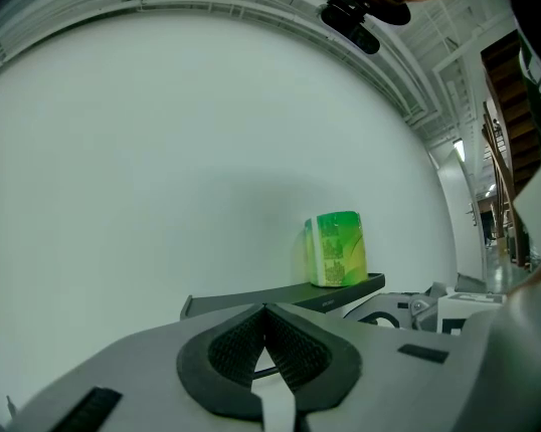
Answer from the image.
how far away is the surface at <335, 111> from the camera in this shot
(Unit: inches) Approx. 18.4 in.
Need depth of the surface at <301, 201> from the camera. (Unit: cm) Approx. 27.9 cm.
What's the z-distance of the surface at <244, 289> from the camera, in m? Approx. 0.197 m.
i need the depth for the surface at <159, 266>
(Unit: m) Approx. 0.161 m.
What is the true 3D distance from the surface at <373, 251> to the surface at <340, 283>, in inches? Approx. 9.1 in.
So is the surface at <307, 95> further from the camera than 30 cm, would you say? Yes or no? Yes.
